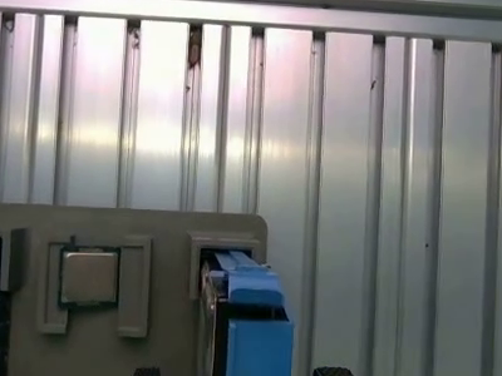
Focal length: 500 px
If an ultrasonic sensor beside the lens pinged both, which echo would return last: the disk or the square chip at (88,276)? the square chip
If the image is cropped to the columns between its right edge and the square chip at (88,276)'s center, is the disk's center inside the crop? yes
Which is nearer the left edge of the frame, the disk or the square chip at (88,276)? the square chip
